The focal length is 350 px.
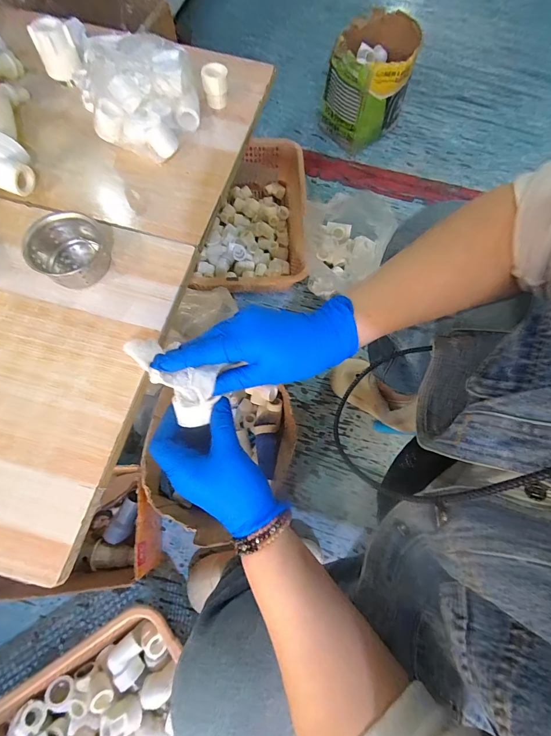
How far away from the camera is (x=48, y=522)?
29.3 centimetres

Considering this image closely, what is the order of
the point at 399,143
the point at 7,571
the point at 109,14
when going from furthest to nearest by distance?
the point at 399,143 → the point at 109,14 → the point at 7,571

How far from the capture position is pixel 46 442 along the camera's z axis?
1.030 feet

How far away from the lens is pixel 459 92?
1191 millimetres

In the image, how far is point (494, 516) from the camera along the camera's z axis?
0.200m

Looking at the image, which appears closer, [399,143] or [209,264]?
[209,264]

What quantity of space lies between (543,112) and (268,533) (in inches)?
64.92

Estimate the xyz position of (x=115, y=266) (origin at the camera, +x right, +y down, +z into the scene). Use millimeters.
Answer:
(-176, -112, 380)

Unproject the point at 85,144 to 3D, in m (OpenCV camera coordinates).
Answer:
(-0.242, -0.284, 0.440)

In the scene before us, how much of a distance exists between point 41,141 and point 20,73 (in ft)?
0.431

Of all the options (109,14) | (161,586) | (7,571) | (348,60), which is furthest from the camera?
(348,60)

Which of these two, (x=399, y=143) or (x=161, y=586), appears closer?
(x=161, y=586)

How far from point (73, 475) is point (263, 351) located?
204 millimetres

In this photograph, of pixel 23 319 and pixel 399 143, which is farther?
pixel 399 143

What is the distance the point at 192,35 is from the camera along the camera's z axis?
4.361ft

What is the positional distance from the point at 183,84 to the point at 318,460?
2.253 ft

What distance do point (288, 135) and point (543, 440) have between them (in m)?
1.255

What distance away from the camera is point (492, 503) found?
20.8 cm

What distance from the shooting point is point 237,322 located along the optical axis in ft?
0.912

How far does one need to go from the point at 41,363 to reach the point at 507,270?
437mm

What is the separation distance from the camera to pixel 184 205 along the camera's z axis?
417 millimetres

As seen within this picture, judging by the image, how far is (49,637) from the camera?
2.165 ft

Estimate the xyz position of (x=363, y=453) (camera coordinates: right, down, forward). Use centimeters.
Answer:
(19.8, 19.2, 78.2)
